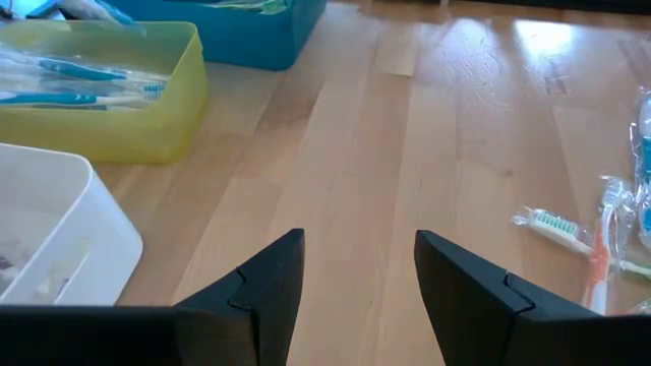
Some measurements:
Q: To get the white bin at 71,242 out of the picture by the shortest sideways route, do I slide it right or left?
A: left
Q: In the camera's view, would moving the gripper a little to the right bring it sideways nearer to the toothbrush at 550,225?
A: yes
